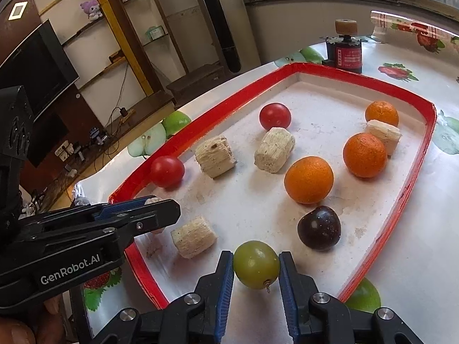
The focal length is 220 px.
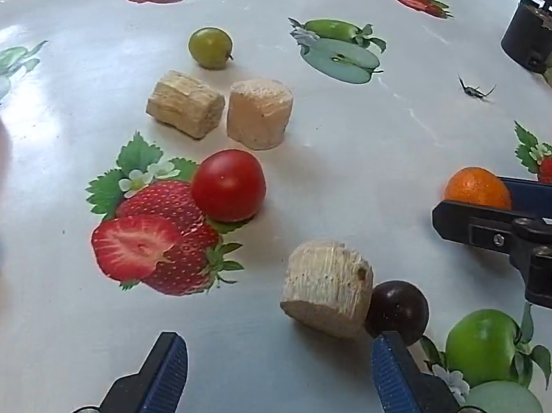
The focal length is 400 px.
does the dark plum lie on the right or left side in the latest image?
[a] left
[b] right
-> [b] right
